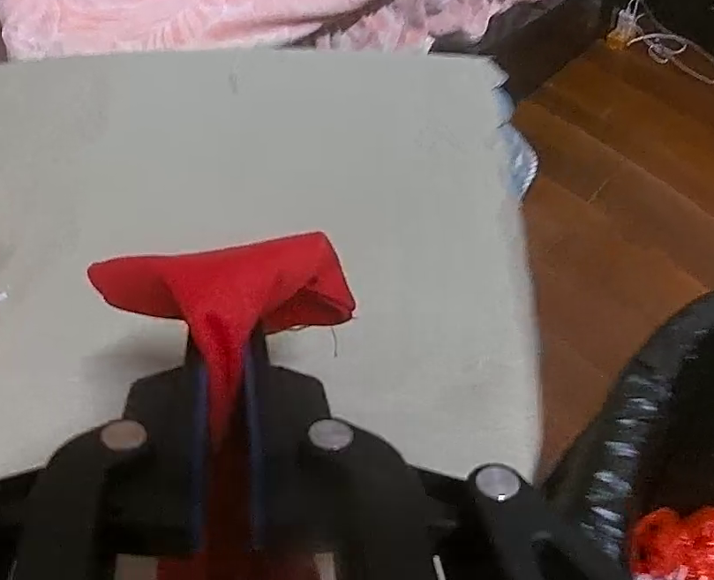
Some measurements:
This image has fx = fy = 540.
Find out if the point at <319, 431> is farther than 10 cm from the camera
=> No.
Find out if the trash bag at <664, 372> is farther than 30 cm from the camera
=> No.
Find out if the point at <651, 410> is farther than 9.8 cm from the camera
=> Yes.
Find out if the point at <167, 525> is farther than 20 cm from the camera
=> No.
